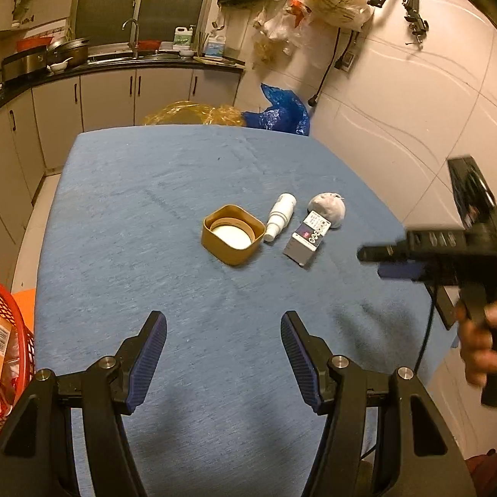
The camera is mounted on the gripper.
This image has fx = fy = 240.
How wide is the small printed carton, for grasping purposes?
Around 3.6 centimeters across.

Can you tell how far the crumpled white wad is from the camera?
The camera is 34.5 centimeters from the crumpled white wad.

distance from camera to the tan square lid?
Maybe 30.2 centimeters.

